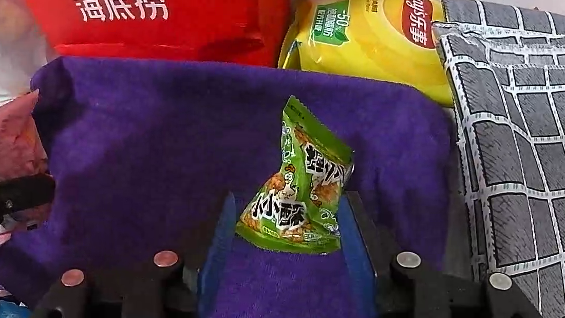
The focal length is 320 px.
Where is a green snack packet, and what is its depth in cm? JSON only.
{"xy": [299, 190], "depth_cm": 15.3}
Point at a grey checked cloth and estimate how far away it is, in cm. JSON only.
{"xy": [552, 139], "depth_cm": 17.4}
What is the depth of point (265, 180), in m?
0.20
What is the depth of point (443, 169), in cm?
17.2
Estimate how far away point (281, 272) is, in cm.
16.7
